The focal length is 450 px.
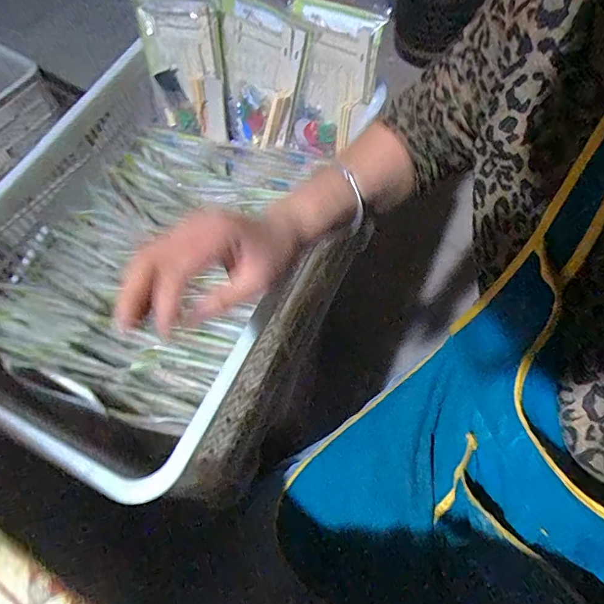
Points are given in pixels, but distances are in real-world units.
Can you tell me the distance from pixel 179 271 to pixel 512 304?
21.5 cm

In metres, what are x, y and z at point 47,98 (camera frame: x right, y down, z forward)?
(-0.799, -0.640, 1.416)

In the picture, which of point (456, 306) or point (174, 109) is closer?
point (174, 109)

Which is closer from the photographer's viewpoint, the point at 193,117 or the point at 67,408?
the point at 67,408

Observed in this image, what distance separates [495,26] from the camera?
267 millimetres

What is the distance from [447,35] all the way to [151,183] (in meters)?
0.48

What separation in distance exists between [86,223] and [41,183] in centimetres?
7.9

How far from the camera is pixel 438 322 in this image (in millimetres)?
1105

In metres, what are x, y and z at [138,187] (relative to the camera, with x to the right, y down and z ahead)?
(-0.260, -0.183, 0.720)

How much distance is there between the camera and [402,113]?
416 mm

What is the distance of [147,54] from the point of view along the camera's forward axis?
0.70 metres

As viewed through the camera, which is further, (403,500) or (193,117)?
(193,117)

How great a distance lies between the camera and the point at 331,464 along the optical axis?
543 mm

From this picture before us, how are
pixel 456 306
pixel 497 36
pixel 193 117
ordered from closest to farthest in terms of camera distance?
1. pixel 497 36
2. pixel 193 117
3. pixel 456 306

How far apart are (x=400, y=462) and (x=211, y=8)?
2.135 feet

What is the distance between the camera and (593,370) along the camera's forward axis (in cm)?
24.9

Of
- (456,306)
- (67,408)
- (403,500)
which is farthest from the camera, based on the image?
(456,306)

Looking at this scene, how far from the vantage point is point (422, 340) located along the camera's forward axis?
3.611ft

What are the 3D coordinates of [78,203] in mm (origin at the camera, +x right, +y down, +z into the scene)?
(-338, -149, 685)

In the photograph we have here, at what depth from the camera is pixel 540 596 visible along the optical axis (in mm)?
396

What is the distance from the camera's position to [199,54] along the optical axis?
26.65 inches

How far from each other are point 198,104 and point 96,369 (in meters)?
0.45

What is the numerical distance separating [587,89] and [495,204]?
8.2cm
